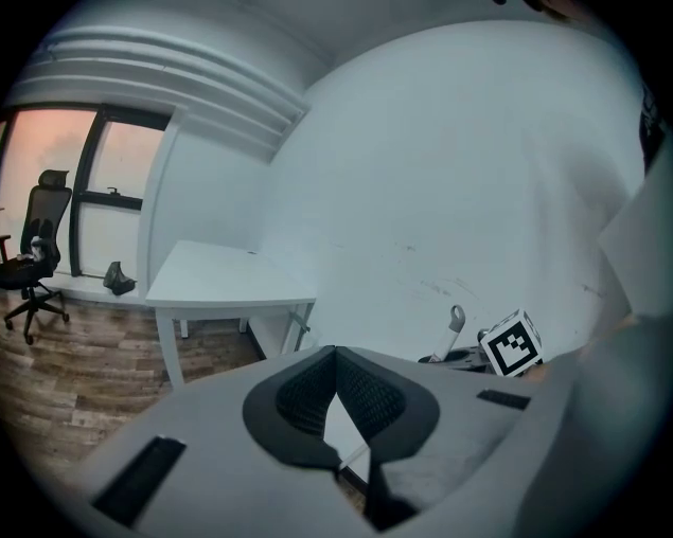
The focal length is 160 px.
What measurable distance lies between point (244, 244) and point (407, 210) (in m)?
1.606

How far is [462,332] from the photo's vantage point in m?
0.327

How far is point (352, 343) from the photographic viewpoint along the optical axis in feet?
1.819

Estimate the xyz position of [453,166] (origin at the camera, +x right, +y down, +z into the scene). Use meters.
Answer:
(0.340, -0.298, 0.360)

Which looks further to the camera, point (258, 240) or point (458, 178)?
point (258, 240)

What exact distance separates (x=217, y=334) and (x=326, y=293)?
1226 millimetres

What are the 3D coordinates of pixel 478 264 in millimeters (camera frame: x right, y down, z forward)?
(347, -12, 318)

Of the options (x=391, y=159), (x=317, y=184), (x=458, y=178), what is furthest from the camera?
(x=317, y=184)

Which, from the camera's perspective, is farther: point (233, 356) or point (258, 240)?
point (258, 240)

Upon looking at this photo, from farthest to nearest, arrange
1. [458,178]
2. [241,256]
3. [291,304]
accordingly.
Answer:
1. [241,256]
2. [291,304]
3. [458,178]

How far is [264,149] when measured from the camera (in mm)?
1336

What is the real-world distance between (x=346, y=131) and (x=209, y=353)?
172.9cm

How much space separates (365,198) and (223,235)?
57.33 inches

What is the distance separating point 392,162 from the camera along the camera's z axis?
0.499m

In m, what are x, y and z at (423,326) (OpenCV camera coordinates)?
(0.240, 0.160, 0.398)

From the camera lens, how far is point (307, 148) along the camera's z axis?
0.924 metres

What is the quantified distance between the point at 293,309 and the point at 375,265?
1.275 ft

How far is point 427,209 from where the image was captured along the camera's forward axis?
1.362 feet

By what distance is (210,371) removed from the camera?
822 millimetres

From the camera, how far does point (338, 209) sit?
2.192 feet

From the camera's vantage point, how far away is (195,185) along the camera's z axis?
104.8cm

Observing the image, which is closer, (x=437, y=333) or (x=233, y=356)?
(x=437, y=333)

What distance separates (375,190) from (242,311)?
64.4cm
